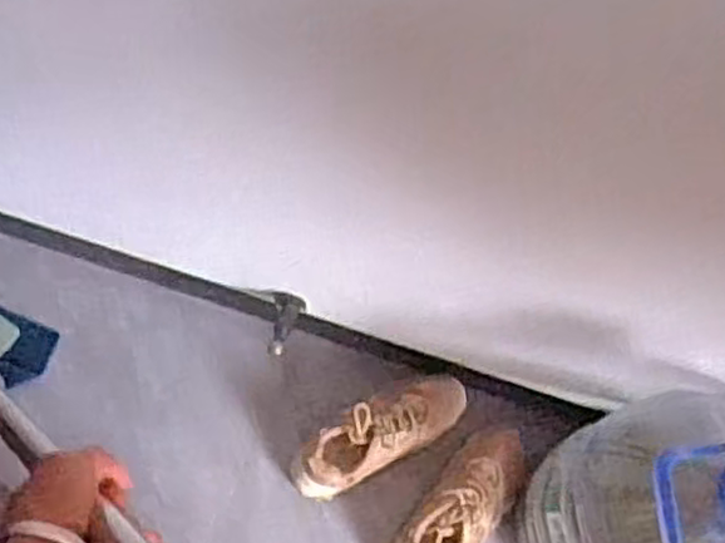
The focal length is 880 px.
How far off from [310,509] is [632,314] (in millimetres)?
473

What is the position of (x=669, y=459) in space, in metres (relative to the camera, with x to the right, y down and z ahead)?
(0.259, 0.160, 0.745)

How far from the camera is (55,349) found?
117.1 centimetres

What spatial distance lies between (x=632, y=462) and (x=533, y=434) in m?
0.281

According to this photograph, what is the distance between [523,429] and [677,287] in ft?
0.906

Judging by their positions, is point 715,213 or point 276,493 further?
point 276,493

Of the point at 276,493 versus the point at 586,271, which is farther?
the point at 276,493

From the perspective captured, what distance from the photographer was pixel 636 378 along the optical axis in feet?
3.399

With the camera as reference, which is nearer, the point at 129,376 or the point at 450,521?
the point at 450,521

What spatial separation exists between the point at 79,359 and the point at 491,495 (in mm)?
573

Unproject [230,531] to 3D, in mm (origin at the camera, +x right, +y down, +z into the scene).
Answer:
(-176, 346, 1135)

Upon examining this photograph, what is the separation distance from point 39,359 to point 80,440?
0.130 m

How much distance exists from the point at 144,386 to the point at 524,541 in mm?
537

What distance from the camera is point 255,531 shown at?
1.134 metres

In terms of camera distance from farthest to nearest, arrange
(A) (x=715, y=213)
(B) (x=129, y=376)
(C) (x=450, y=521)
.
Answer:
(B) (x=129, y=376), (C) (x=450, y=521), (A) (x=715, y=213)

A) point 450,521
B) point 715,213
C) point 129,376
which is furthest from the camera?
point 129,376

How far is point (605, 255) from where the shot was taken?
0.970m

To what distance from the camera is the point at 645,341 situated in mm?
1016

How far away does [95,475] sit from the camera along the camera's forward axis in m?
0.478

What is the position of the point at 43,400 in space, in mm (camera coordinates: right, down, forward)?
(-428, 172, 1142)

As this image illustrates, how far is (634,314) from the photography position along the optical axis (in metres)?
1.005

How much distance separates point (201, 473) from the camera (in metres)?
1.149

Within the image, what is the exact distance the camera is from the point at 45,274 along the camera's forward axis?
120.7cm
